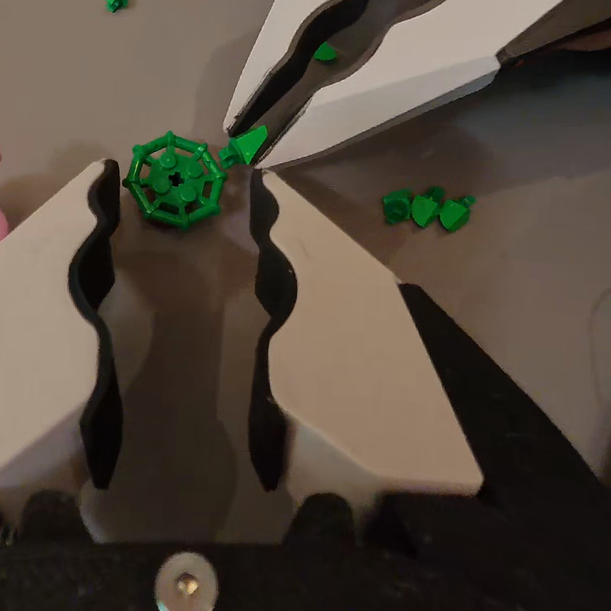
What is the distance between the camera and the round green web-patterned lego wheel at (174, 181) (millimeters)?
The camera sees the round green web-patterned lego wheel at (174, 181) at a depth of 148 mm.

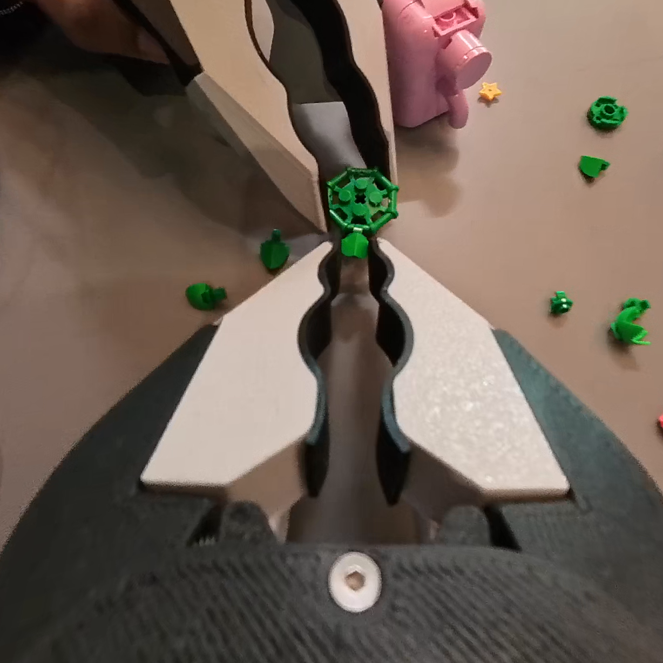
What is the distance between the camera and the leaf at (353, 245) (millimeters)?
The camera sees the leaf at (353, 245) at a depth of 149 mm.

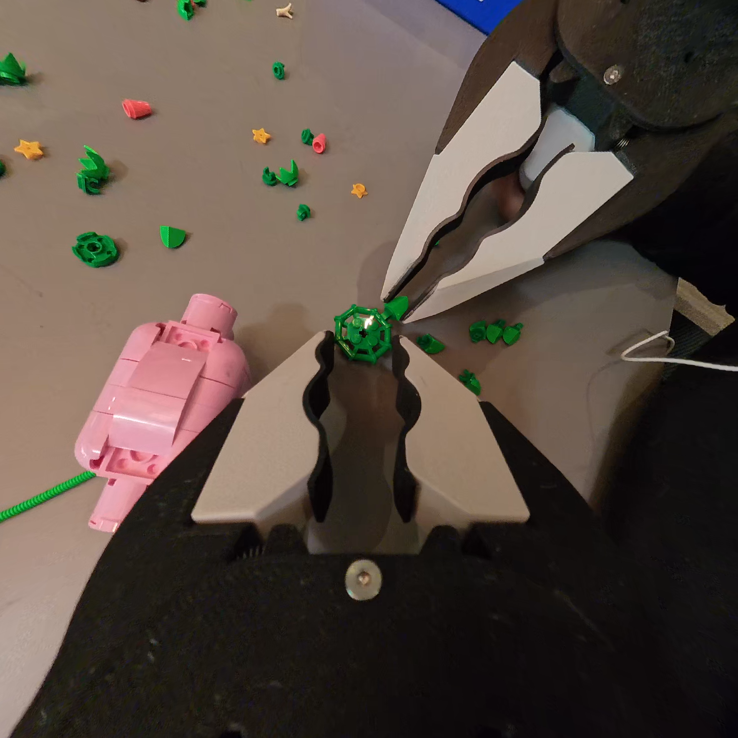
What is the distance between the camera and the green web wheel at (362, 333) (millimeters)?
The camera sees the green web wheel at (362, 333) at a depth of 145 mm.

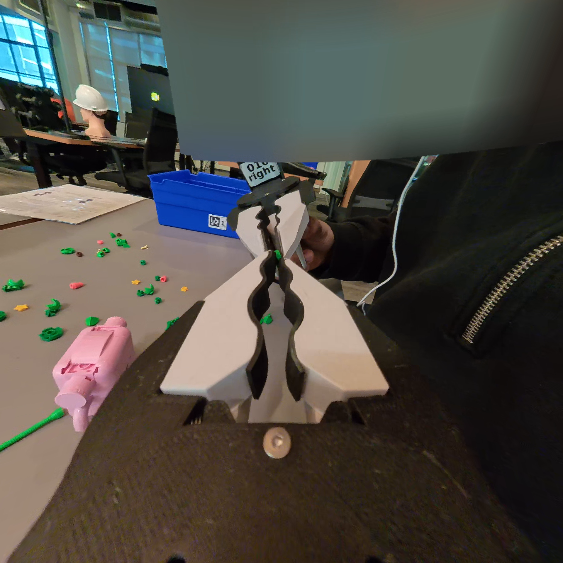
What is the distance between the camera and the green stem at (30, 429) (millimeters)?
The camera sees the green stem at (30, 429) at a depth of 157 mm.

